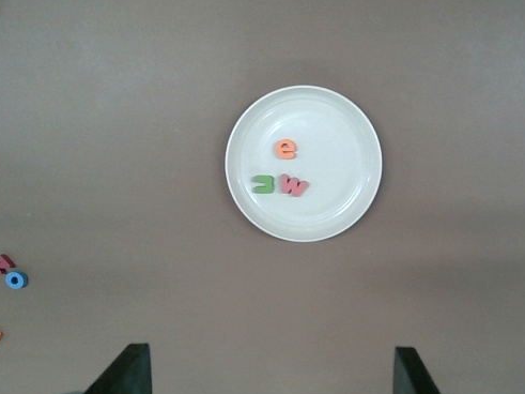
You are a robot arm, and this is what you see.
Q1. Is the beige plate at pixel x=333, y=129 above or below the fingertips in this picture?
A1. above

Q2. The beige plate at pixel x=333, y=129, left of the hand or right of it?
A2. right

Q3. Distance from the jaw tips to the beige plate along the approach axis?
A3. 0.385 metres

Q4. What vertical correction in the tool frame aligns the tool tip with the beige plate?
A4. up 0.114 metres

